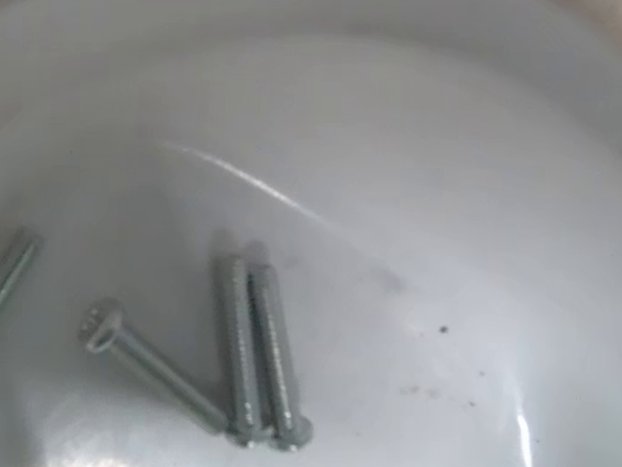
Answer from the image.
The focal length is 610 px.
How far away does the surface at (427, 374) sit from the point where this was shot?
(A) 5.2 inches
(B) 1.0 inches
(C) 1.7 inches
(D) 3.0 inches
(A) 5.2 inches
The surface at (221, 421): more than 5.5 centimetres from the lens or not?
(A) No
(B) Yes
(B) Yes
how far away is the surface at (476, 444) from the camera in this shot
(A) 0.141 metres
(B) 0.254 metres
(A) 0.141 metres
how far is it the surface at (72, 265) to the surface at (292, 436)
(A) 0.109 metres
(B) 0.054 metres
(B) 0.054 metres
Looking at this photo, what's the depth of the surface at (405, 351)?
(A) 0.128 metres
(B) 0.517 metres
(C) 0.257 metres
(A) 0.128 metres
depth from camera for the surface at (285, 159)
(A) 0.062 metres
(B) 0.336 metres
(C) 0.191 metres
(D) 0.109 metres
(D) 0.109 metres
